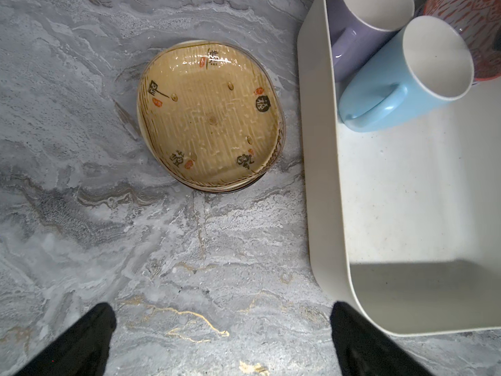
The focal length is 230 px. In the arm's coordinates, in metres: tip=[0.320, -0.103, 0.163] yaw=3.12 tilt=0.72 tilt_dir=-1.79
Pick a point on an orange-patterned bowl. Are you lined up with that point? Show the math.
Orange-patterned bowl: at (476, 14)
Going straight down, the gripper lands at: (196, 274)
Offset right in the picture ≈ 0.337 m
Offset up in the picture ≈ 0.289 m
Picture right, in the arm's axes = (cos(yaw), sin(yaw)) = (cos(3.12), sin(3.12)) = (-1.000, 0.022)
Picture up, in the arm's axes = (-sin(yaw), cos(yaw)) = (-0.022, -1.000)
Move = offset right × picture right + offset up × picture up = 0.337 × (-1.000, 0.022) + 0.289 × (-0.022, -1.000) = (-0.343, -0.282) m
Goal = tip + move = (0.320, -0.103) + (-0.343, -0.282) = (-0.023, -0.385) m
Distance to move = √((-0.343)² + (-0.282)²) = 0.444 m
Lined up (within 0.02 m)? 0.444 ≥ 0.02, so no
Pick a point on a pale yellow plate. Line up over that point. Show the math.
Pale yellow plate: at (209, 110)
Going straight down, the gripper lands at: (196, 274)
Offset right in the picture ≈ 0.008 m
Offset up in the picture ≈ 0.163 m
Picture right, in the arm's axes = (cos(yaw), sin(yaw)) = (cos(3.12), sin(3.12)) = (-1.000, 0.022)
Picture up, in the arm's axes = (-sin(yaw), cos(yaw)) = (-0.022, -1.000)
Move = offset right × picture right + offset up × picture up = 0.008 × (-1.000, 0.022) + 0.163 × (-0.022, -1.000) = (-0.012, -0.163) m
Goal = tip + move = (0.320, -0.103) + (-0.012, -0.163) = (0.308, -0.266) m
Distance to move = √((-0.012)² + (-0.163)²) = 0.163 m
Lined up before the move (within 0.02 m)? 0.163 ≥ 0.02, so no
